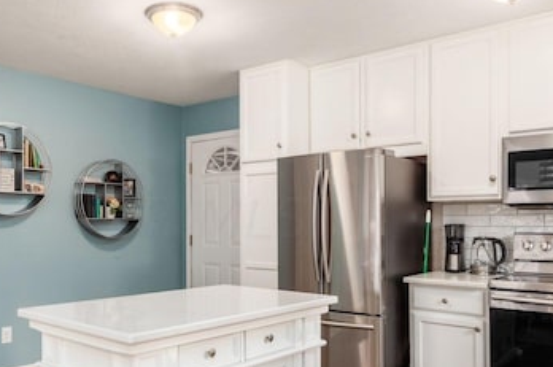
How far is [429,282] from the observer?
3.37 meters

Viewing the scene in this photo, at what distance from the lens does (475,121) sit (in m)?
3.60

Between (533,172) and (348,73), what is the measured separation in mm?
1407

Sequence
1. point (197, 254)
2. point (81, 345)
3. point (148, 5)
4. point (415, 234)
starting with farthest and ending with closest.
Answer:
point (197, 254) > point (415, 234) > point (148, 5) > point (81, 345)

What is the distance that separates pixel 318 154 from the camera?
11.9 feet

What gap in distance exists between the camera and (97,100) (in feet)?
15.8

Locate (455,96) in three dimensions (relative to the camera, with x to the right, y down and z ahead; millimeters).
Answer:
(1095, -536, 3680)

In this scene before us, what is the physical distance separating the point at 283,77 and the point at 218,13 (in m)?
0.98

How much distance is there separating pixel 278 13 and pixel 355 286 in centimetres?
167

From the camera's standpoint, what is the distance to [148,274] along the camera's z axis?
16.9 feet

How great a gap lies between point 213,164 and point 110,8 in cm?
243

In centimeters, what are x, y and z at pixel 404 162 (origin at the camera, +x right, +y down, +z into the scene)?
(79, -12, 363)

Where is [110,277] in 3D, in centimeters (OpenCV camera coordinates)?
(-149, 84, 479)

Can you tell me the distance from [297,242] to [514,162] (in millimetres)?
1335

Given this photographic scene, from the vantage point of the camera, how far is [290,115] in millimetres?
4095

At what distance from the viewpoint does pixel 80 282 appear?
14.8ft

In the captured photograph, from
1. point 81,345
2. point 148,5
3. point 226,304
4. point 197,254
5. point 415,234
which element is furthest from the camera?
point 197,254

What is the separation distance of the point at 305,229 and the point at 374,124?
0.91 metres

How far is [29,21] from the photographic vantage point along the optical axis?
10.5ft

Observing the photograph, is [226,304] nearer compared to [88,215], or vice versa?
[226,304]

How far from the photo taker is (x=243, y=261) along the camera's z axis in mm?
4216

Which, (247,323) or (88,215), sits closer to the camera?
(247,323)

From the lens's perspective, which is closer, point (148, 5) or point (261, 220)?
point (148, 5)
